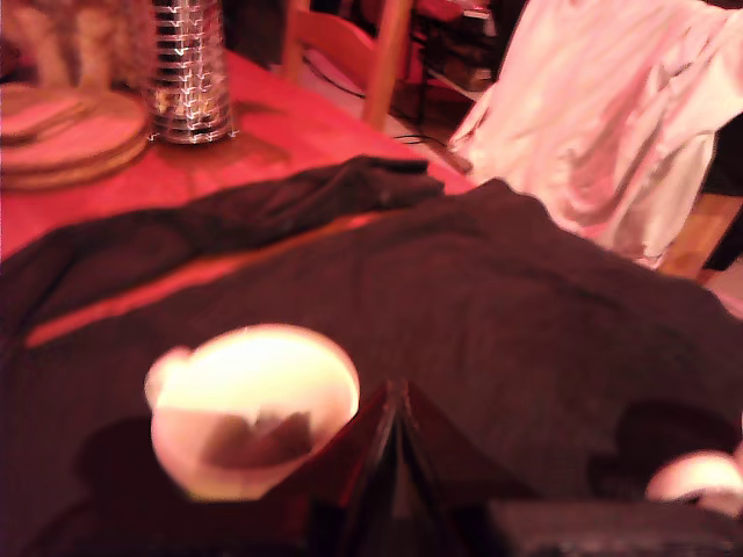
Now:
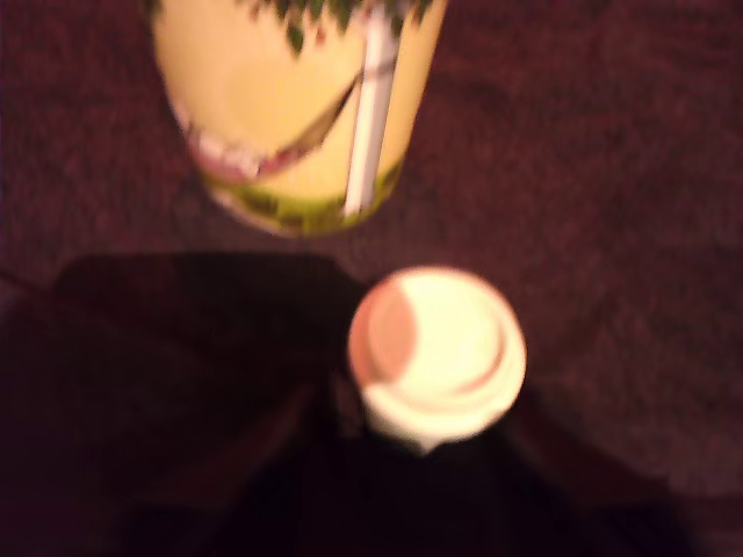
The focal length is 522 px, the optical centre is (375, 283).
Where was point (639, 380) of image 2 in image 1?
out of view
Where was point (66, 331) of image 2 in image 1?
out of view
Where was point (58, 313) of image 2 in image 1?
out of view
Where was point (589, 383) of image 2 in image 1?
out of view
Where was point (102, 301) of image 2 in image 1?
out of view
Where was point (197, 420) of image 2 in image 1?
out of view
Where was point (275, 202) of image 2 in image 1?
out of view
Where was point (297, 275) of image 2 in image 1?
out of view
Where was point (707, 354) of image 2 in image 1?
out of view
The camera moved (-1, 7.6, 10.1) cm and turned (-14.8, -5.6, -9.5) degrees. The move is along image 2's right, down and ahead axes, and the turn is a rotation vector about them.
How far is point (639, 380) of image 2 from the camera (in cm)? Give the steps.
Match in image 1: out of view, so can't triangulate
Depth ≈ 14.8 cm
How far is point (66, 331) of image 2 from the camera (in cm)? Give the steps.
Match in image 1: out of view, so can't triangulate
Depth ≈ 14.0 cm
